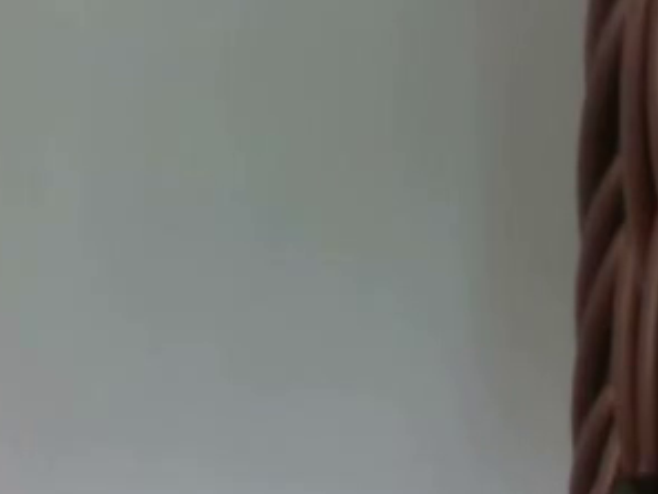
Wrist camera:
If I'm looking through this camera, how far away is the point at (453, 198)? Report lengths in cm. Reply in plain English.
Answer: Around 30.5 cm.
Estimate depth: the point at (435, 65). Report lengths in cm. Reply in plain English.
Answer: I'd estimate 29.9 cm.
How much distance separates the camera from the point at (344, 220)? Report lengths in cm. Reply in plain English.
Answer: It's 29.5 cm away.
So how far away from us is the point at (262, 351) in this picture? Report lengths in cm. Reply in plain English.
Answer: Roughly 29.1 cm from the viewpoint.
